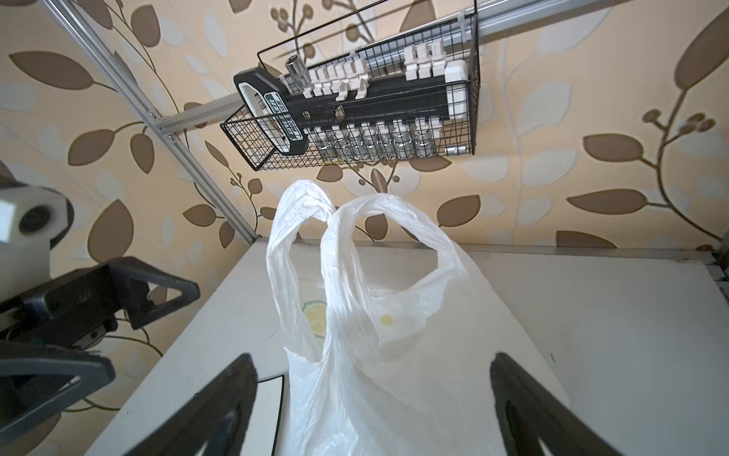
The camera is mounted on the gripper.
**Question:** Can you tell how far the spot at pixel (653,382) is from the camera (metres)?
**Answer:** around 0.340 m

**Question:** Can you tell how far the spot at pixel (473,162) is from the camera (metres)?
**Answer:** around 0.484 m

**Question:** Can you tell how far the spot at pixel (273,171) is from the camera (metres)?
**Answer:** around 0.697 m

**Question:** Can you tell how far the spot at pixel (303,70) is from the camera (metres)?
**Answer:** around 0.312 m

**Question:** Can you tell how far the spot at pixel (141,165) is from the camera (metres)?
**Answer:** around 0.691 m

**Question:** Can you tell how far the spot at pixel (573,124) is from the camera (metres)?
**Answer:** around 0.388 m

